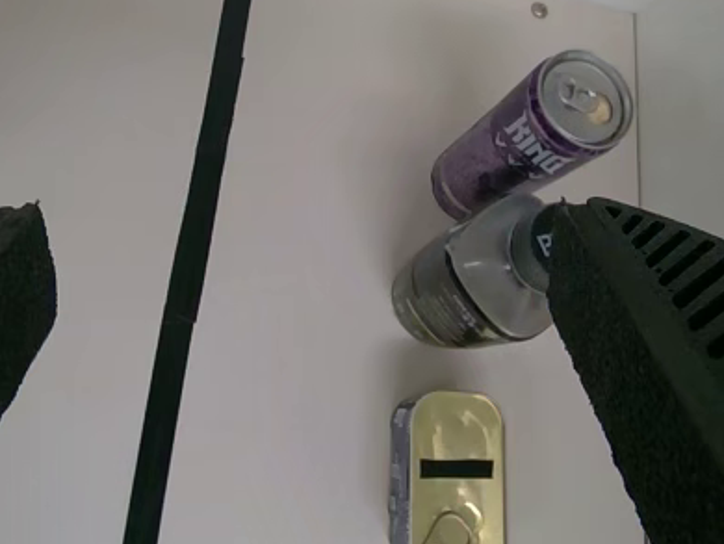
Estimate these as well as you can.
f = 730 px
Is the purple can at (568, 112) narrow enough for the fingers, given they open to 9.9 cm? True or false?
Answer:
true
Judging by the image, which way, down or up, should the purple can at (568, 112) go to reach the bottle at (470, 288)?
Answer:
down
